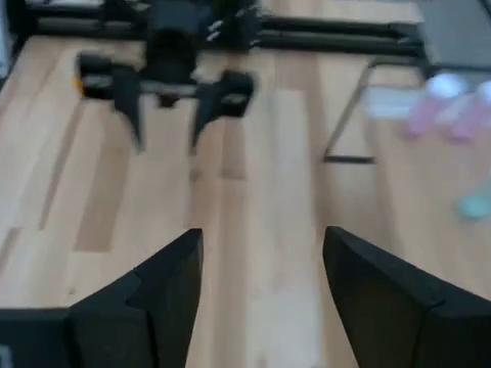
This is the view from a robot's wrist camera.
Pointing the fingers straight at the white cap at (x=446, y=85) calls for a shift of 17.9 centimeters to the right and 3.6 centimeters up.
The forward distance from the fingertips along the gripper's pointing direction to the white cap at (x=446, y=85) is 21.1 centimeters.
